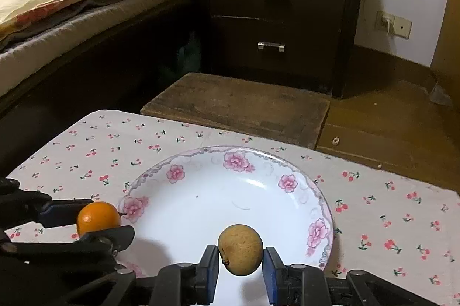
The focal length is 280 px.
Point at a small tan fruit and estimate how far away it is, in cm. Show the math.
Pixel: (239, 242)
Opposite edges: (234, 225), (248, 274)
Size in pixels = √((248 - 234)² + (274 - 225)²) = 51 px
True size ≈ 2.8 cm
Distance = focal length · true size / size in pixels = 280 · 2.8 / 51 = 15.4 cm
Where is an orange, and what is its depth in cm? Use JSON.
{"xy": [98, 216], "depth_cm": 17.2}
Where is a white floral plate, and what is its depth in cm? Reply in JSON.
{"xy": [186, 199], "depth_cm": 26.9}
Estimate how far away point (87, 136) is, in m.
0.366
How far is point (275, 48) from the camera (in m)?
0.861
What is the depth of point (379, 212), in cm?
26.0
